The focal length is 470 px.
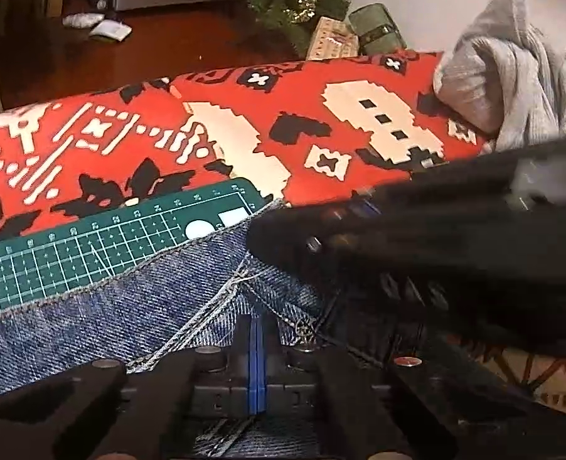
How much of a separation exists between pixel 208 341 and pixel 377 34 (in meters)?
1.08

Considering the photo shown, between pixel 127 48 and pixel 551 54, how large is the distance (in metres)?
1.20

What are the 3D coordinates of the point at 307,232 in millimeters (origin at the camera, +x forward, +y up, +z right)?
(159, -1, 8)

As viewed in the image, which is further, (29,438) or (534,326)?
(534,326)

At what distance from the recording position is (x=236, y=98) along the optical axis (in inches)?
11.19

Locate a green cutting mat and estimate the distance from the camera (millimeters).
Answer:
(4, 265), 169 millimeters

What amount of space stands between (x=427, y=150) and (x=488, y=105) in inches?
2.35

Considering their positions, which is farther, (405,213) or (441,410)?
(405,213)

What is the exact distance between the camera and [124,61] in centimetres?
115.9

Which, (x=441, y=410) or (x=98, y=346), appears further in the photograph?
(x=98, y=346)

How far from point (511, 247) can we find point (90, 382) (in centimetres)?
8.9

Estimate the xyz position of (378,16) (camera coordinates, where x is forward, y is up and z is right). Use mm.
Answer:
(1062, 530, 243)

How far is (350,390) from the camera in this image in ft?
0.28

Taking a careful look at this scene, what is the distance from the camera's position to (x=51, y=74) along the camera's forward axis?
3.494ft

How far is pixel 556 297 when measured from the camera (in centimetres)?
7.7

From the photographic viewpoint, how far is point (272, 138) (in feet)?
0.87

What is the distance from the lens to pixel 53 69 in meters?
1.07

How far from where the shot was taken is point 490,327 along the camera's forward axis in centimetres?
8.9

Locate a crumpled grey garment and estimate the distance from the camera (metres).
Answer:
(507, 83), 0.275 metres
